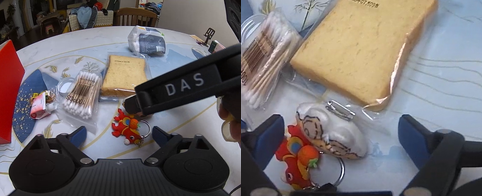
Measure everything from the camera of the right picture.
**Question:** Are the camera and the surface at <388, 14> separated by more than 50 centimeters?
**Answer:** Nope.

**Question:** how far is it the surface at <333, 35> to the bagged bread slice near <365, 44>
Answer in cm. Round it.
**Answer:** Straight line: 3 centimeters.

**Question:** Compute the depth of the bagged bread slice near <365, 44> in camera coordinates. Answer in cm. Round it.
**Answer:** Around 19 centimeters.

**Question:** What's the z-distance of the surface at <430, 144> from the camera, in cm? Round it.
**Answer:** 11 centimeters from the camera.

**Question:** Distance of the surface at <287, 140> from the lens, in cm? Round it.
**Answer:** Its depth is about 19 centimeters.

